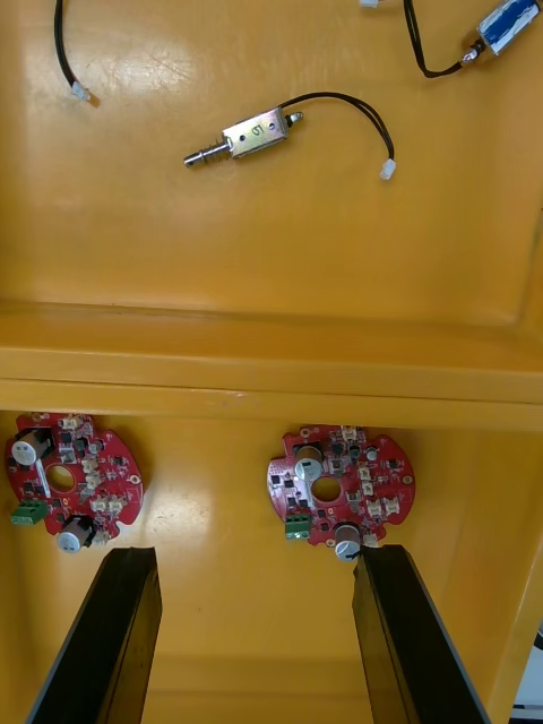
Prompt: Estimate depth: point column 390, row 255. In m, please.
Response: 0.244

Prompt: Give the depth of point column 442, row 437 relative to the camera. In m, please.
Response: 0.278

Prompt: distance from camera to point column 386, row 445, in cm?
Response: 26.6

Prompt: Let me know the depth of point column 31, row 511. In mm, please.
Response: 278

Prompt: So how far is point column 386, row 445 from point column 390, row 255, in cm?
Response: 11.2

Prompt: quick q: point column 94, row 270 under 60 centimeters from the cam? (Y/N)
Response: Y

